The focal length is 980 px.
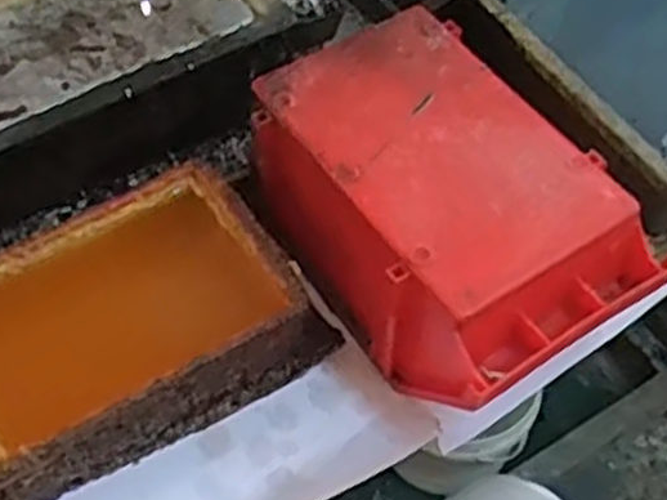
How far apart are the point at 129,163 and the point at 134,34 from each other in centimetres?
8.7

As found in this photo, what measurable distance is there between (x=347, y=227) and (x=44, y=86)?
225mm

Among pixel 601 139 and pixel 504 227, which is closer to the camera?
pixel 504 227

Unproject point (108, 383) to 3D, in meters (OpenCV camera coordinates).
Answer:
(-0.137, 0.081, 0.597)

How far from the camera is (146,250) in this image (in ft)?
1.944

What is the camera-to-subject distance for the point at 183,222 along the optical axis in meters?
0.594

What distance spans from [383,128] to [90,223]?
0.610 feet

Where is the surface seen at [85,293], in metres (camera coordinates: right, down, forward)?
(-0.149, 0.026, 0.590)

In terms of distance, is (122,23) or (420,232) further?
(122,23)

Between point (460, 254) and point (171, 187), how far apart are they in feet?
0.633

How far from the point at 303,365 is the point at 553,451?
0.736 m

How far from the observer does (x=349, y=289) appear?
60.6 cm

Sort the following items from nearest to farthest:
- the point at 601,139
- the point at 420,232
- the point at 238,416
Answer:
the point at 420,232
the point at 238,416
the point at 601,139

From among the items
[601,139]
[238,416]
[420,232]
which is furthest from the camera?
[601,139]

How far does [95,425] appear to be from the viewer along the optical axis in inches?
20.84

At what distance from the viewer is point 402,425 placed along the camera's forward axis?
0.583 metres

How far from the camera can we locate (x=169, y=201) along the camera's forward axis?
595mm

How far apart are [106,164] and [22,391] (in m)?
0.163

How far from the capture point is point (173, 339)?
600 millimetres

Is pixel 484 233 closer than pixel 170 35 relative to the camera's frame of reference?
Yes

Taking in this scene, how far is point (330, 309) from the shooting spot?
636 millimetres

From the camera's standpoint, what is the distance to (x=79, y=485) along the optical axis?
55.6 centimetres

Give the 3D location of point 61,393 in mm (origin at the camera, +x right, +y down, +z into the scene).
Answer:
(-164, 86, 591)
